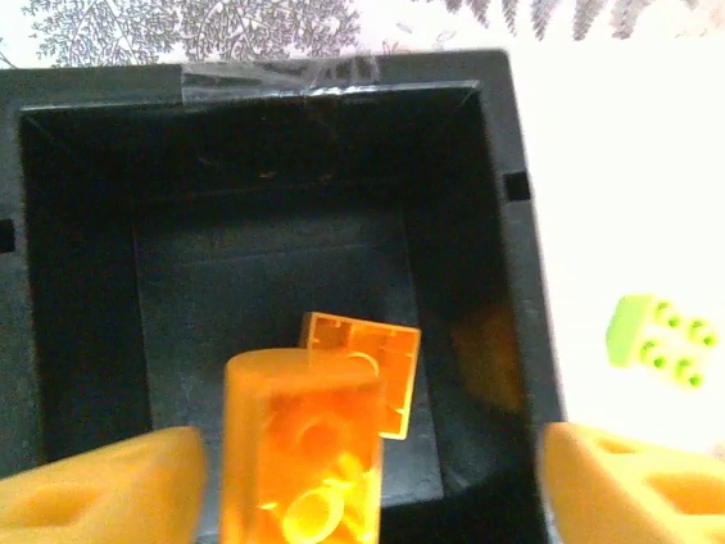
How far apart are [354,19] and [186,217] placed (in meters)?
0.10

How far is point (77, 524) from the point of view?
61 mm

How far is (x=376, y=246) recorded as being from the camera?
0.19m

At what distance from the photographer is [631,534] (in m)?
0.07

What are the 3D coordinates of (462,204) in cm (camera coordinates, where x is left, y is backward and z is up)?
(-2.7, -13.6, 1.8)

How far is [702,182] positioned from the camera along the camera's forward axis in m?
0.21

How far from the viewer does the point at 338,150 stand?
153 millimetres

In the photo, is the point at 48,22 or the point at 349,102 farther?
the point at 48,22

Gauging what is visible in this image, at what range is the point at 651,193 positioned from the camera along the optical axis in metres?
0.21

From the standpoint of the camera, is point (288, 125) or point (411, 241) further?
point (411, 241)

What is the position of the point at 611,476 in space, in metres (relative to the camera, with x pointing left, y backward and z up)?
(-0.035, -0.070, -0.029)

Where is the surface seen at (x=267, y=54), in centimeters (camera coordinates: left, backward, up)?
(3.6, -19.0, 8.4)

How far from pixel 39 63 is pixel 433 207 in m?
0.15

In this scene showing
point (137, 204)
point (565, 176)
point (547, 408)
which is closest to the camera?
point (547, 408)

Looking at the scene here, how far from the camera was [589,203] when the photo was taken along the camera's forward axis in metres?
0.20

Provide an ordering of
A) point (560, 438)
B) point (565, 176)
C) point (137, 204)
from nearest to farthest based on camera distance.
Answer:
point (560, 438) < point (137, 204) < point (565, 176)

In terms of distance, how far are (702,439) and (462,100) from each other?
0.18 metres

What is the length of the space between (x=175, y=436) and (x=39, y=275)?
4.9cm

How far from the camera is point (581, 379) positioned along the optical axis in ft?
0.65

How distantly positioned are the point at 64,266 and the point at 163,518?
2.63 inches

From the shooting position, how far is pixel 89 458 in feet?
0.26

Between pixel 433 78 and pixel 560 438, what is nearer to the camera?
pixel 560 438

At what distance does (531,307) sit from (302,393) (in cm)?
5.7
